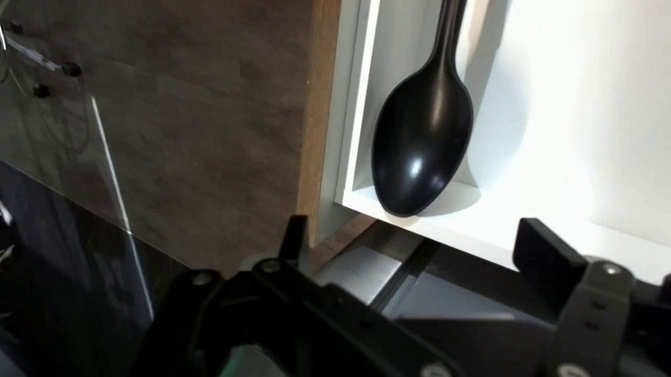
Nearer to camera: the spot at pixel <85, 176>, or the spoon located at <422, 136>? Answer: The spoon located at <422, 136>.
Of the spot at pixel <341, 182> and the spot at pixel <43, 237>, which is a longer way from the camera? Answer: The spot at pixel <43, 237>.
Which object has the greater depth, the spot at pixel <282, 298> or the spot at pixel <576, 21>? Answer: The spot at pixel <576, 21>.
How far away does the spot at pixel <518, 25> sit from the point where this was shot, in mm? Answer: 268 mm.
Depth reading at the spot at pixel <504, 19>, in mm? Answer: 271 mm.
